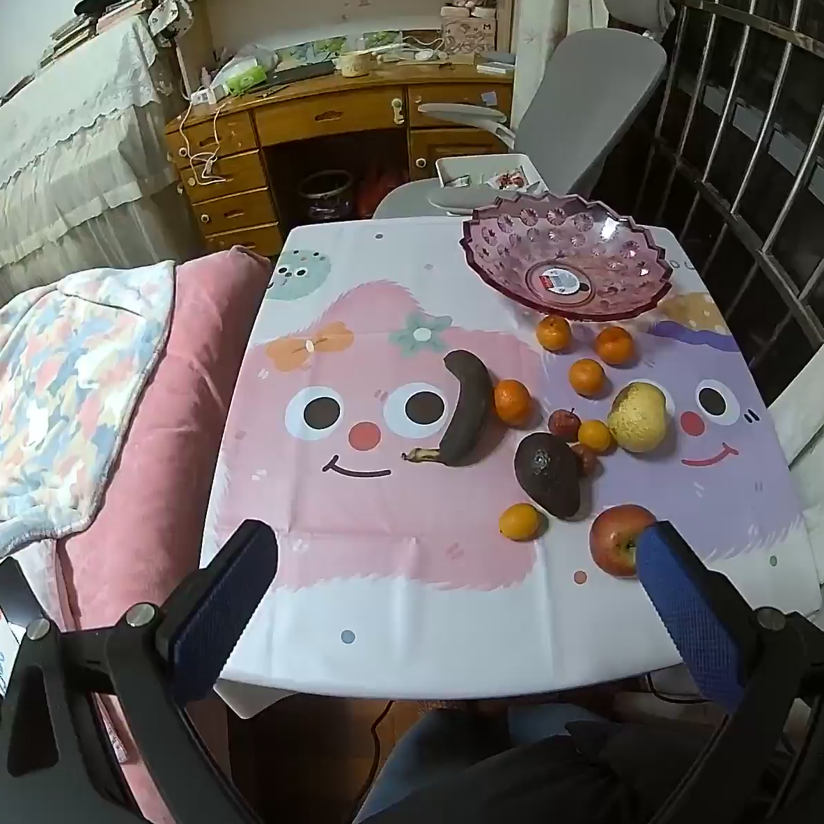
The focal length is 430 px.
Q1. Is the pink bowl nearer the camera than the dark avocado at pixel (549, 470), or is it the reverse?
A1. That would be the dark avocado.

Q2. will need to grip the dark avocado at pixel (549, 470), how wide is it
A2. Something like 59 mm.

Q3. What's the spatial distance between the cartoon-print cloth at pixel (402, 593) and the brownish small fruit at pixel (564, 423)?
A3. Straight line: 224 mm.

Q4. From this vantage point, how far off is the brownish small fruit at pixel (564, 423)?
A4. Roughly 417 mm from the viewpoint.

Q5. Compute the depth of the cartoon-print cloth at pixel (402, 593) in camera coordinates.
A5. About 350 mm from the camera.

